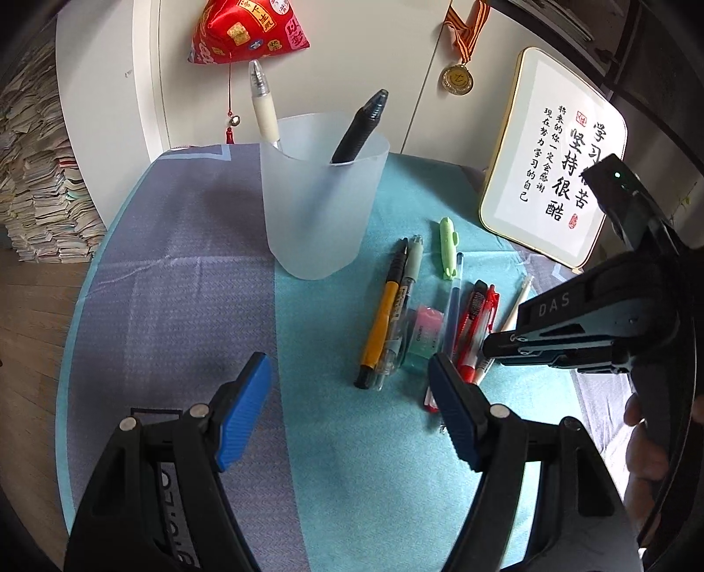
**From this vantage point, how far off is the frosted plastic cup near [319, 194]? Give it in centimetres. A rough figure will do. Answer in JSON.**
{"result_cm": 13}

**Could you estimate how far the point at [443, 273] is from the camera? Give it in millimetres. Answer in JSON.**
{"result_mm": 222}

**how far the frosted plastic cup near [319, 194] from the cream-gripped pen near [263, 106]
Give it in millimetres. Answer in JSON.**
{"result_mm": 56}

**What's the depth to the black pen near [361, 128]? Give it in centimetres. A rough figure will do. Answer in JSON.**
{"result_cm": 10}

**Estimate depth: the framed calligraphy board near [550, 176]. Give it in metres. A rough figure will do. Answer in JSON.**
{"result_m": 0.23}

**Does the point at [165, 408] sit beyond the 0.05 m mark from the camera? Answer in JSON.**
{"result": true}

